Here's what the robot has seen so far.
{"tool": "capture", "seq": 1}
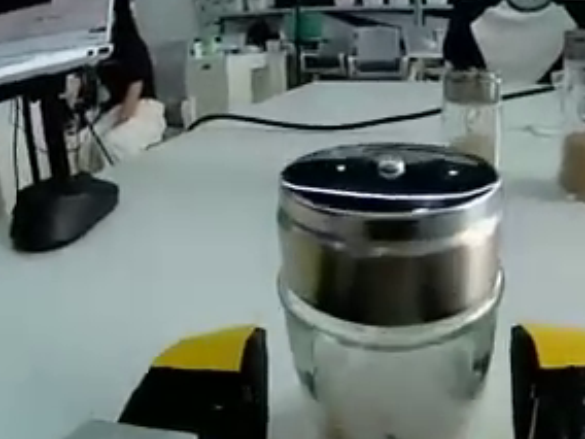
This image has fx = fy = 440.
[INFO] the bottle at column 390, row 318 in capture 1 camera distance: 2.8 inches
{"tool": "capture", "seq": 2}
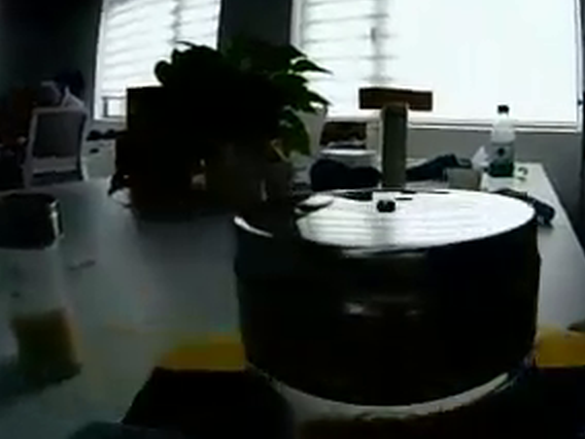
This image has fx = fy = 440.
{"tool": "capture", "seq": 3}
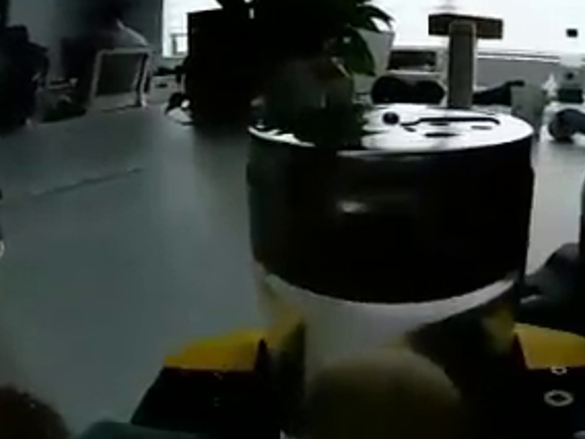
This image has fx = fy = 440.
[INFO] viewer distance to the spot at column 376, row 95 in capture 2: 68.0 inches
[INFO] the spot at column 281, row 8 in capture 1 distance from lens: 140.6 inches
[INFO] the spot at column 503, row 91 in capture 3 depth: 41.6 inches
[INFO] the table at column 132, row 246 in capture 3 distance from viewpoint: 12.6 inches
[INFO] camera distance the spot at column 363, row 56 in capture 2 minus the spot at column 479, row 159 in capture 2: 44.6 inches
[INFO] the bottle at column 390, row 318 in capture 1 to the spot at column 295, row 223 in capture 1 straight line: 0.9 inches
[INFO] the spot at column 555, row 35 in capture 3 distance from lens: 70.4 inches
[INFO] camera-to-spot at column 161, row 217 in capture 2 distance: 30.2 inches
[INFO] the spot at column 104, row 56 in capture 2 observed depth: 146.4 inches
